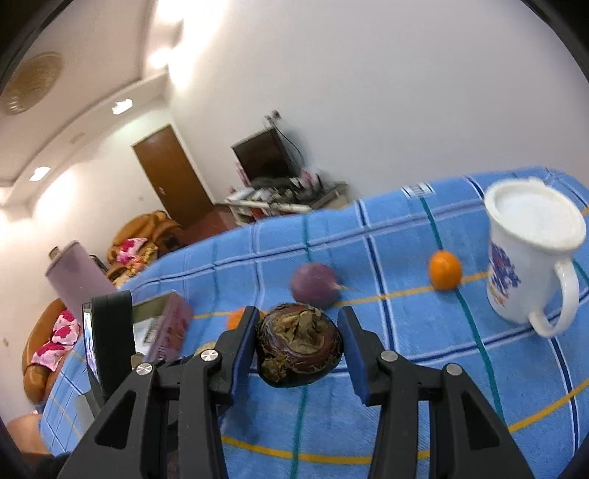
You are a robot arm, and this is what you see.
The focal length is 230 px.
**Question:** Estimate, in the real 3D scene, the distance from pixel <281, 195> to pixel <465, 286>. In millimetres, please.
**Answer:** 1613 mm

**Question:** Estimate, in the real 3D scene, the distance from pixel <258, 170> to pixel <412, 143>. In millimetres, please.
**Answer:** 1414 mm

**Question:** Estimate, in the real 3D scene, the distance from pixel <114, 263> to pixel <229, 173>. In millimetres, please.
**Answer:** 2441 mm

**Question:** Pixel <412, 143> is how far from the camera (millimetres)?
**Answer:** 957 mm

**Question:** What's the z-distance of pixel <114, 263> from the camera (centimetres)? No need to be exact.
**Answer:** 284 cm

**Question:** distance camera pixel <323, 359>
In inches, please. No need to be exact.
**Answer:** 4 in

